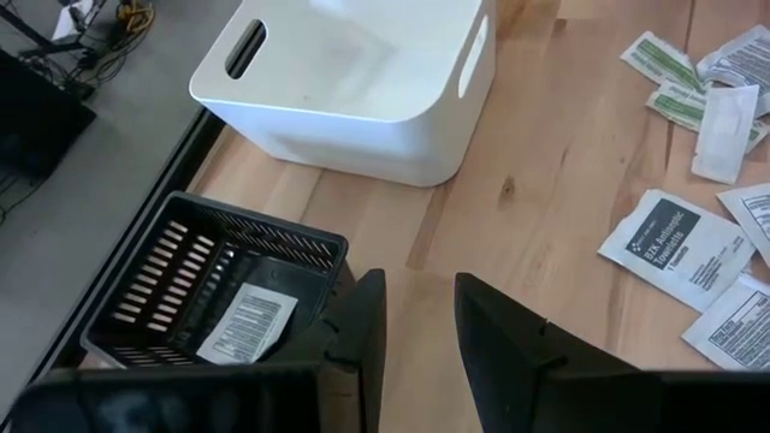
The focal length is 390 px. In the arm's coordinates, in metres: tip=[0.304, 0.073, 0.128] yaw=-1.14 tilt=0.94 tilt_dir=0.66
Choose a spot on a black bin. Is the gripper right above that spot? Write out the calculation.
Black bin: at (206, 289)
Going straight down, the gripper lands at: (475, 371)
Gap right in the picture ≈ -0.190 m
Gap up in the picture ≈ 0.068 m
Picture right, in the arm's axes = (cos(yaw), sin(yaw)) = (cos(-1.14), sin(-1.14)) = (0.418, -0.909)
Picture up, in the arm's axes = (-sin(yaw), cos(yaw)) = (0.909, 0.418)
Move = gap right × picture right + gap up × picture up = -0.190 × (0.418, -0.909) + 0.068 × (0.909, 0.418) = (-0.018, 0.201) m
Target = tip + move = (0.304, 0.073) + (-0.018, 0.201) = (0.286, 0.274) m
Distance to move = √((-0.018)² + 0.201²) = 0.202 m
Lined up (within 0.02 m)? 0.202 ≥ 0.02, so no
